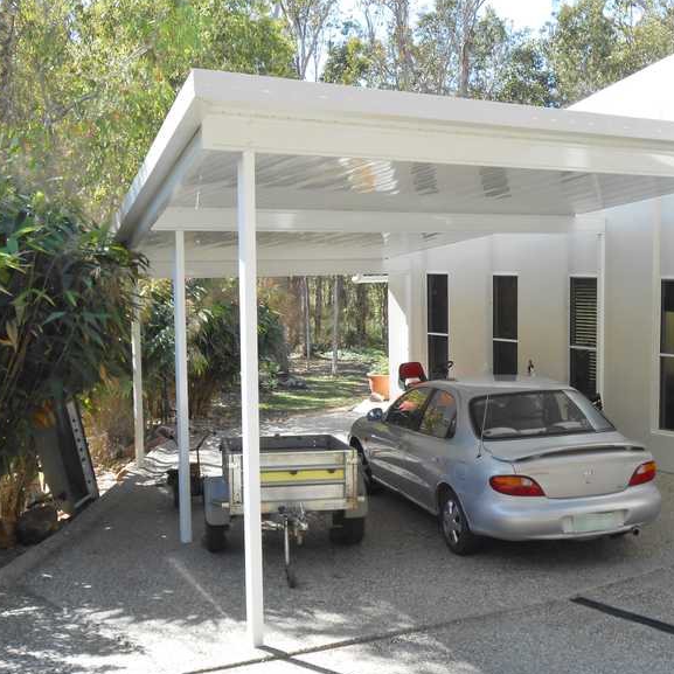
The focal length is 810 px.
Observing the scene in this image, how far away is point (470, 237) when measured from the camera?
11132mm

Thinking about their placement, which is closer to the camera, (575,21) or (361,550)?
(361,550)

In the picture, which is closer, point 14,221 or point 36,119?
point 14,221

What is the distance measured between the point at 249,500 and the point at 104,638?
4.47 feet

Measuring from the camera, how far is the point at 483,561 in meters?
6.59

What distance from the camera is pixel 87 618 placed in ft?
18.5

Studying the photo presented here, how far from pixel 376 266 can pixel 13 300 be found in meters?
9.26

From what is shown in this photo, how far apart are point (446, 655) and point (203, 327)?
1125cm

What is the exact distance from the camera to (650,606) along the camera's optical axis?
550 centimetres

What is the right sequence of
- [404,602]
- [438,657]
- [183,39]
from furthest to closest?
[183,39], [404,602], [438,657]

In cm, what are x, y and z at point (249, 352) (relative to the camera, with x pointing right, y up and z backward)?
(-53, -9, -493)

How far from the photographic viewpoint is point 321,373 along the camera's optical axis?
27.9 metres

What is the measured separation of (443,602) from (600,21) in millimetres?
28542

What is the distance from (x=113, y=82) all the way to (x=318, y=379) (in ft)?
43.1

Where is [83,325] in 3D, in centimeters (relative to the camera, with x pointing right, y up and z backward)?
(-217, 10, -695)

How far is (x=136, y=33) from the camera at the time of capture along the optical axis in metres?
14.8

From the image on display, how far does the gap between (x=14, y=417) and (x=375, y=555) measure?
3507 millimetres

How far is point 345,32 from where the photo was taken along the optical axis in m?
29.1

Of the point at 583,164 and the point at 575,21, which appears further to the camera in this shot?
the point at 575,21

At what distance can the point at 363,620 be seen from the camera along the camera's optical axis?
543cm

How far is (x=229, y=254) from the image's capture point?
11568mm

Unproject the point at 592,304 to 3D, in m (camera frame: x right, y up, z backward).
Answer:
(3.42, 0.44, -10.84)

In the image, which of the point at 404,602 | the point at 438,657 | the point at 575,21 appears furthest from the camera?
the point at 575,21
